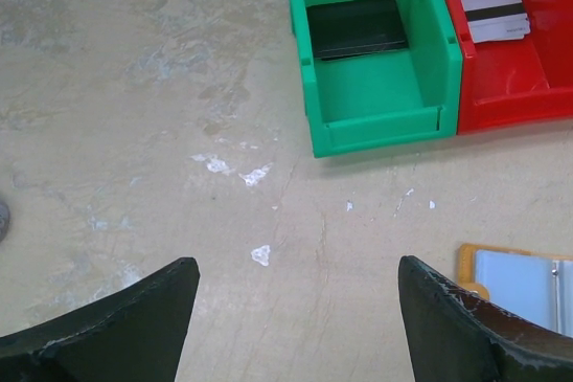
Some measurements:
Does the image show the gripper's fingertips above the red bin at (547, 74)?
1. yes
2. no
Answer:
2.
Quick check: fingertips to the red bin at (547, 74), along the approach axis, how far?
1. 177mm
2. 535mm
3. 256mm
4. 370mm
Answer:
3.
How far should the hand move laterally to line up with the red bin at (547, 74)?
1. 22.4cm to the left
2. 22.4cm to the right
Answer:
2.
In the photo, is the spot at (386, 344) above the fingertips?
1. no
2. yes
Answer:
1.
